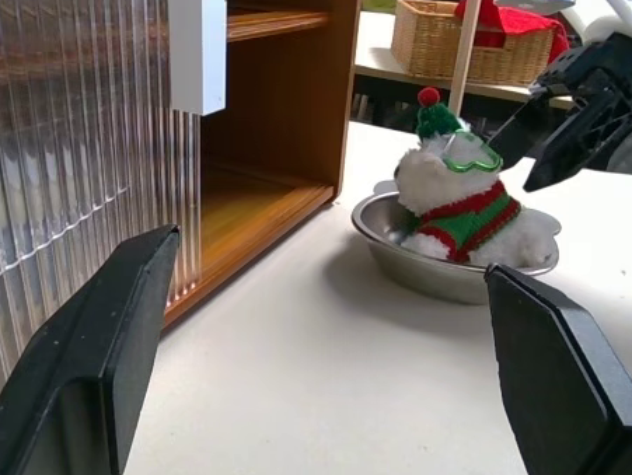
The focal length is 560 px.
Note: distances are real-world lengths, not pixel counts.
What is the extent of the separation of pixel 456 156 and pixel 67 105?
0.237 meters

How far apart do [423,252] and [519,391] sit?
28.1 centimetres

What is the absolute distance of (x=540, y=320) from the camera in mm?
89

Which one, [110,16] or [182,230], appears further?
[182,230]

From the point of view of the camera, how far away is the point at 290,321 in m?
0.356

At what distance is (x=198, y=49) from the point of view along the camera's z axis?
0.257 metres

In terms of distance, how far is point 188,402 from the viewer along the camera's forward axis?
289mm

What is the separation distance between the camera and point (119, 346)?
70 mm

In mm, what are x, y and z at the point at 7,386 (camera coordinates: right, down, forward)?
(-37, 18, 66)

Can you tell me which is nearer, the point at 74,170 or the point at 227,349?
the point at 74,170

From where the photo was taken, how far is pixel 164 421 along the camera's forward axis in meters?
0.278

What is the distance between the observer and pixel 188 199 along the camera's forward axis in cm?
31.5

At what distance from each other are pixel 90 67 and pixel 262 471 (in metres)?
0.195

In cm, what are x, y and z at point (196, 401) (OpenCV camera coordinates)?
(-6.2, 8.6, 29.0)

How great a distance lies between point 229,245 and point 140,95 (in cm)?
15.1

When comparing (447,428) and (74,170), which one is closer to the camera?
(74,170)

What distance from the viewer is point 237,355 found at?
32.4cm

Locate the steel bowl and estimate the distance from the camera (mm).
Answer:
(412, 259), 368 mm
